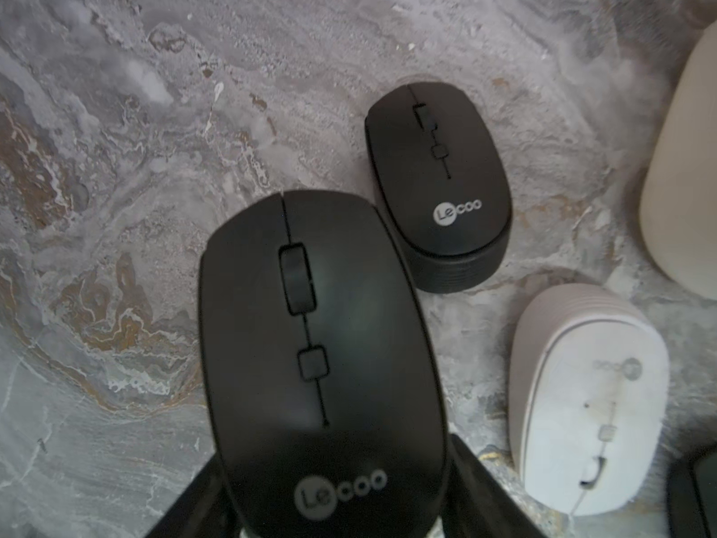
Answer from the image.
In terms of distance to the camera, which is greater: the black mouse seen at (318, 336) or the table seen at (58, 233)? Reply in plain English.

The table is farther.

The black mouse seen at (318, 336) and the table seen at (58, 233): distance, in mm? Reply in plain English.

Close to 177 mm.

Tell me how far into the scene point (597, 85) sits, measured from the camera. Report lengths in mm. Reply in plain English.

167 mm.

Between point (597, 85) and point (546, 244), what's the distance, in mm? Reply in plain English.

I'd say 83 mm.

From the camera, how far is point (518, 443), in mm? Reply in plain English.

Estimated at 135 mm.

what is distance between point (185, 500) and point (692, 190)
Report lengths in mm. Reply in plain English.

Looks like 205 mm.

